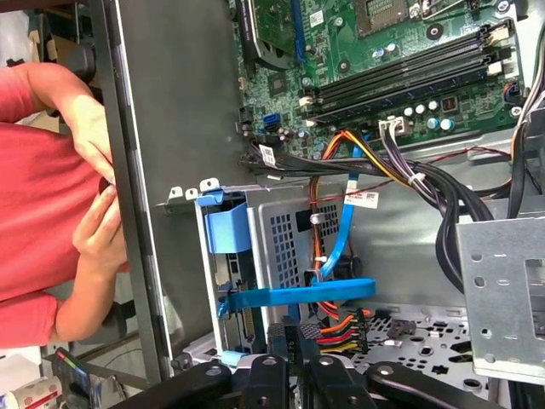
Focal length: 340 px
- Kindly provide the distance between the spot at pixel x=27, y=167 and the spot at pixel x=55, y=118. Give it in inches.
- 9.2 in
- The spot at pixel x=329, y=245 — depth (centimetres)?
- 28.6 cm
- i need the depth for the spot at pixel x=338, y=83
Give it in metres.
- 0.301 m
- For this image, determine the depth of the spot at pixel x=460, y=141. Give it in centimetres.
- 25.8 cm
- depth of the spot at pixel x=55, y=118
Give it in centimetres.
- 81.7 cm
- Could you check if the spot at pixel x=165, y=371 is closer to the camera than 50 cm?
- yes
